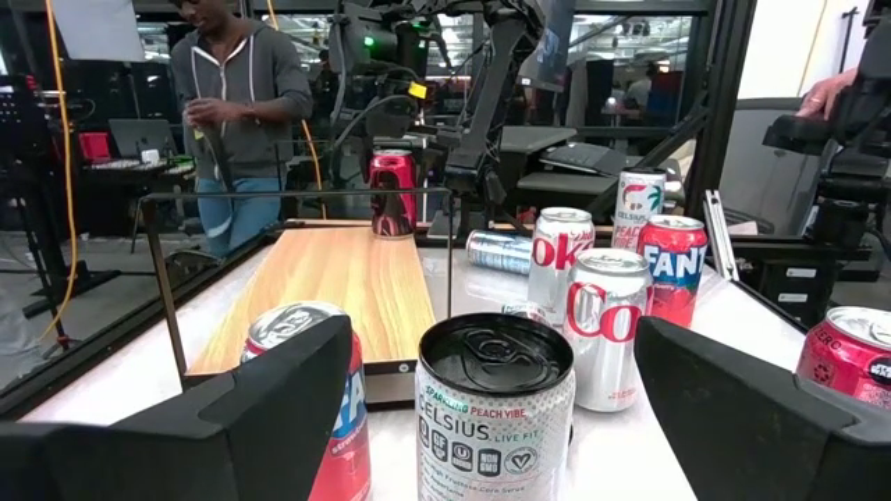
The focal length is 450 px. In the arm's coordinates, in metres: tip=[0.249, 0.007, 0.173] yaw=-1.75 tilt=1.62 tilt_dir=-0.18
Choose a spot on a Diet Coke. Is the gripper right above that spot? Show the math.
Diet Coke: at (610, 284)
Going straight down, the gripper lands: below the image
Offset right in the image ~ 0.106 m
Offset up in the image ~ 0.201 m
Image right, in the arm's axes = (cos(yaw), sin(yaw)) = (cos(-1.75), sin(-1.75)) = (-0.178, -0.984)
Image up, in the arm's axes = (-sin(yaw), cos(yaw)) = (0.984, -0.178)
Move = offset right * image right + offset up * image up = 0.106 * (-0.178, -0.984) + 0.201 * (0.984, -0.178) = (0.179, -0.140) m
Target = tip + move = (0.249, 0.007) + (0.179, -0.140) = (0.428, -0.133) m
Length of the move = sqrt(0.179**2 + (-0.140)**2) = 0.227 m
Lined up (within 0.02 m)? 0.227 >= 0.02, so no
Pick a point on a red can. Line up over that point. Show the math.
Red can: at (845, 354)
Going straight down, the gripper lands: below the image
Offset right in the image ~ 0.206 m
Offset up in the image ~ 0.116 m
Image right, in the arm's axes = (cos(yaw), sin(yaw)) = (cos(-1.75), sin(-1.75)) = (-0.178, -0.984)
Image up, in the arm's axes = (-sin(yaw), cos(yaw)) = (0.984, -0.178)
Move = offset right * image right + offset up * image up = 0.206 * (-0.178, -0.984) + 0.116 * (0.984, -0.178) = (0.077, -0.223) m
Target = tip + move = (0.249, 0.007) + (0.077, -0.223) = (0.326, -0.216) m
Length of the move = sqrt(0.077**2 + (-0.223)**2) = 0.236 m
Lined up already (within 0.02 m)? 0.236 >= 0.02, so no
